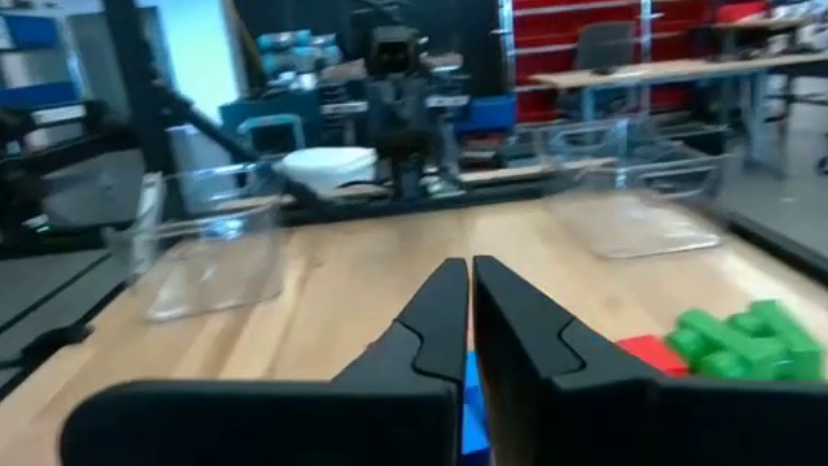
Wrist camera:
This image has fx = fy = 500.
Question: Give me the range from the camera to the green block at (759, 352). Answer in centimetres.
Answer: about 33 cm

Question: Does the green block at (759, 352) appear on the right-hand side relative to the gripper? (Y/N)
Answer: Y

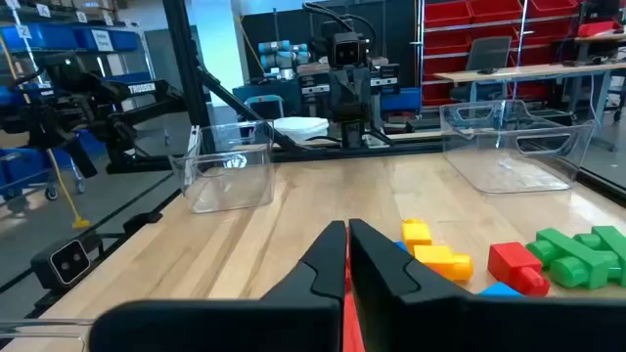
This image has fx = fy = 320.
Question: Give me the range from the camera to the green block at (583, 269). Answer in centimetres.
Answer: about 30 cm

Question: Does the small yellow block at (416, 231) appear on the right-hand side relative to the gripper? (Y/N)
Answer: Y

